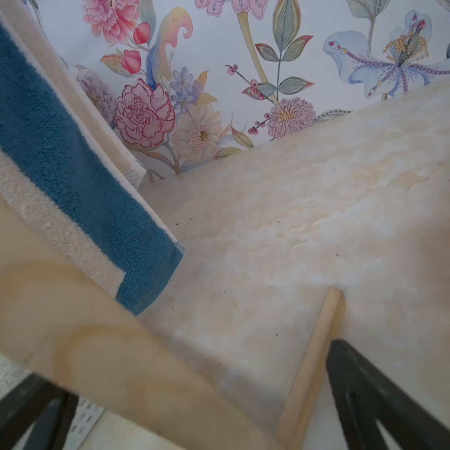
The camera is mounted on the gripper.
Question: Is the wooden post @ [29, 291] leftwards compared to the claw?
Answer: Yes.

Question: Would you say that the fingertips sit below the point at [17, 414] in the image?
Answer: No.

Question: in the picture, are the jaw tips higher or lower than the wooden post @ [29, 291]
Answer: Lower.

